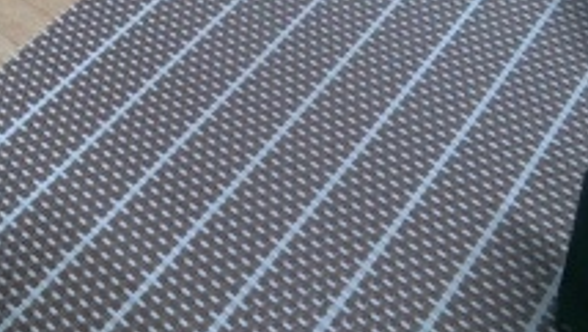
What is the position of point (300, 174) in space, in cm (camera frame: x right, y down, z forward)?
(0.1, 0.1, 10.6)

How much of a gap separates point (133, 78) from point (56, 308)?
0.045 metres

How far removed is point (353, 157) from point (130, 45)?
0.158ft

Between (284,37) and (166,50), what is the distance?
0.077ft

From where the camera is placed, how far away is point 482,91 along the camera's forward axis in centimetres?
11.8

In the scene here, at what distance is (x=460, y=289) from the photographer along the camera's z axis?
0.101m

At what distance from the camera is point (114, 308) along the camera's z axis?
0.092m

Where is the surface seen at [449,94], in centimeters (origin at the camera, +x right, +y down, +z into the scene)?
(2.9, -1.4, 11.7)

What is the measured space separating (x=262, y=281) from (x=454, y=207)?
0.117ft

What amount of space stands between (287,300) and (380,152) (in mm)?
32

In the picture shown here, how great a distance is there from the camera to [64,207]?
98 millimetres

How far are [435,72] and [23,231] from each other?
0.267ft

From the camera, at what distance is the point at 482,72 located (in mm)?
120

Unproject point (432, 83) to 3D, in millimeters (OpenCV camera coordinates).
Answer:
(26, -16, 118)

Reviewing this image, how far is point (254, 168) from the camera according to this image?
0.347 ft

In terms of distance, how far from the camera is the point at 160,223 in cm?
9.9

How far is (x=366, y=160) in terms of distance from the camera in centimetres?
10.9

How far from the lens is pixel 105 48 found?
11.4cm

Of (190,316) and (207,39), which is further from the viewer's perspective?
(207,39)
